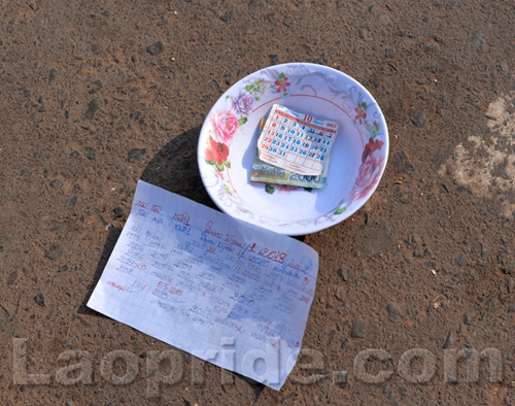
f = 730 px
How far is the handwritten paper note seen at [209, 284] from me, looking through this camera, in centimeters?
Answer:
Approx. 71.8 cm.
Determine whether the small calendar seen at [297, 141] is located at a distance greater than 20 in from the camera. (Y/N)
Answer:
Y.
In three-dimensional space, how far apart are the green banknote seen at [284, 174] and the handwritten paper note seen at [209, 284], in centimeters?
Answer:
Approx. 13.3 cm.
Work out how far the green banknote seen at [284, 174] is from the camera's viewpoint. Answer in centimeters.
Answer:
Approx. 72.8 cm.
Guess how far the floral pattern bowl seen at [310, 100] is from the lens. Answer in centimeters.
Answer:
Approx. 74.2 cm.
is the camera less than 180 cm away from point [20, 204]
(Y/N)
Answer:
Y.
